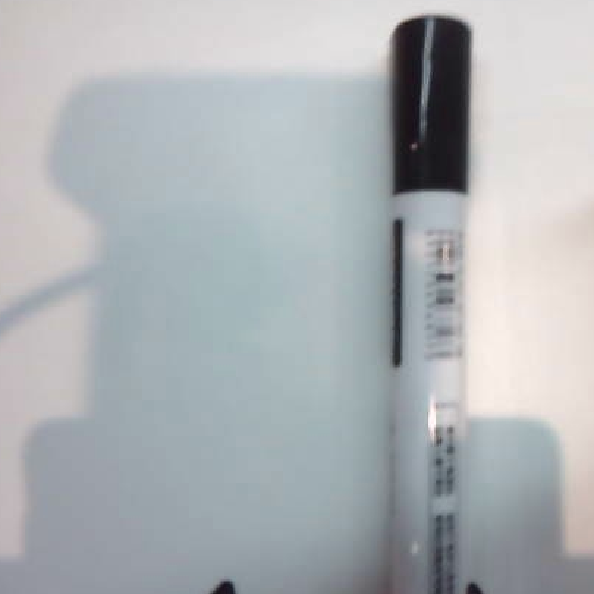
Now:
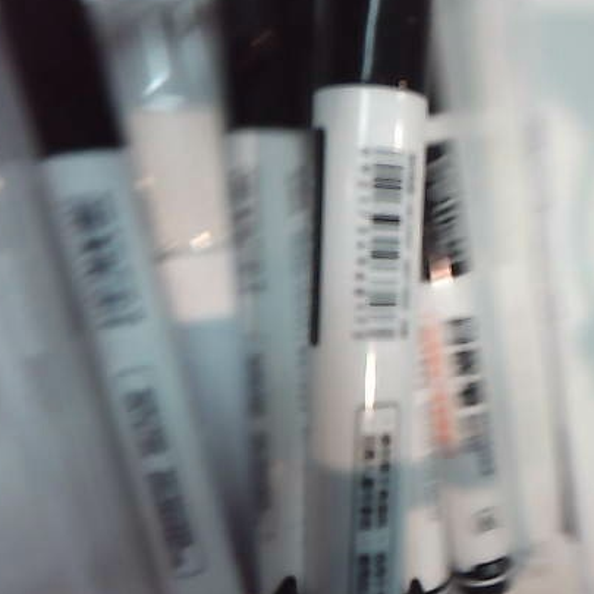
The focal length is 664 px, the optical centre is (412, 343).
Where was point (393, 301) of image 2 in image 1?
moved
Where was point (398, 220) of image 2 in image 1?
moved
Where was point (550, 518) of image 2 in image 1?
out of view
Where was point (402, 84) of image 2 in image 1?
moved
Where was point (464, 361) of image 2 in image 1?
out of view
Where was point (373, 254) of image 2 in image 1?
moved
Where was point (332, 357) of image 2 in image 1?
moved
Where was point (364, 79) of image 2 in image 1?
moved
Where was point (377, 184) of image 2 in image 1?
moved
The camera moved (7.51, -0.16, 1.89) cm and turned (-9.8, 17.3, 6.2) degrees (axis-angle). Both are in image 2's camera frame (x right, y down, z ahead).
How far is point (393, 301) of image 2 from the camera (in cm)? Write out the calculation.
Match in image 1: it moved, so can't triangulate
Depth by eye: about 8.2 cm
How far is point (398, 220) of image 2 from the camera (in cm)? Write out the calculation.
Match in image 1: it moved, so can't triangulate
Depth by eye: about 8.1 cm
